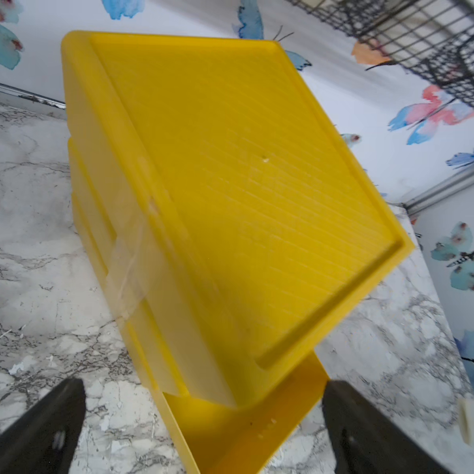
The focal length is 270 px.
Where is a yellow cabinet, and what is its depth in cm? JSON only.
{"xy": [231, 185], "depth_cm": 15.0}
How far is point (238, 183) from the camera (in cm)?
15.3
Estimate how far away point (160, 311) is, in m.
0.155
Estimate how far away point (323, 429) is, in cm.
35.9
